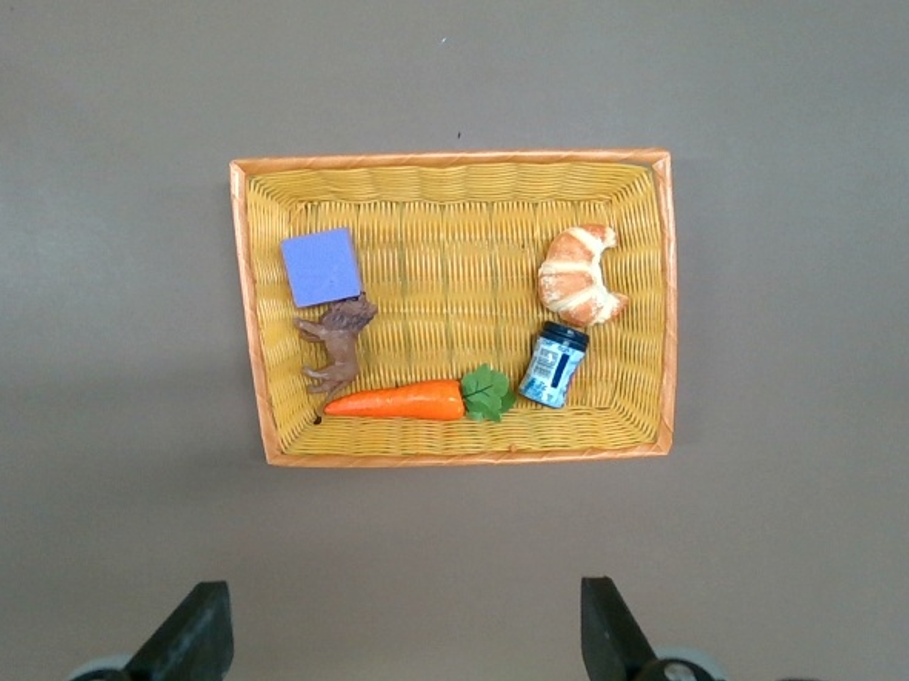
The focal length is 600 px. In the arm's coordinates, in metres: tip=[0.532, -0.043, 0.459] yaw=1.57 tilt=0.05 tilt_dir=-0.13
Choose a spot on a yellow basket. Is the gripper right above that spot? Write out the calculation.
Yellow basket: pixel (452, 159)
Spot straight below the gripper: (435, 355)
Gap right in the picture ≈ 0.018 m
Gap up in the picture ≈ 0.183 m
Picture right, in the arm's axes = (cos(yaw), sin(yaw)) = (cos(1.57), sin(1.57)) = (0.001, 1.000)
Picture up, in the arm's axes = (-sin(yaw), cos(yaw)) = (-1.000, 0.001)
Move = gap right × picture right + gap up × picture up = 0.018 × (0.001, 1.000) + 0.183 × (-1.000, 0.001) = (-0.183, 0.018) m
Goal = tip + move = (0.532, -0.043) + (-0.183, 0.018) = (0.349, -0.025) m
Length of the move = √((-0.183)² + 0.018²) = 0.184 m
Lined up (within 0.02 m)? 0.184 ≥ 0.02, so no
